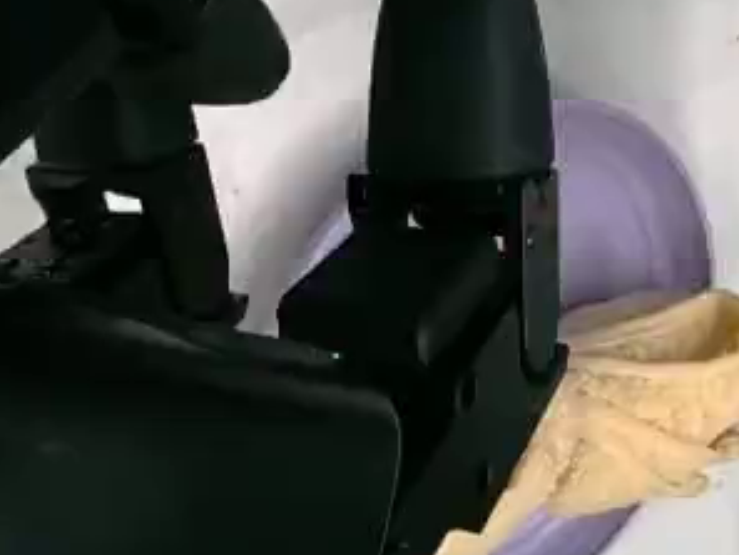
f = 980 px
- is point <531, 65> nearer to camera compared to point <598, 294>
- Yes
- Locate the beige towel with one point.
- <643, 391>
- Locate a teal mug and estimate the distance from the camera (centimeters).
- No teal mug in this image
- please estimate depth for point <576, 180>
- 39.0 centimetres
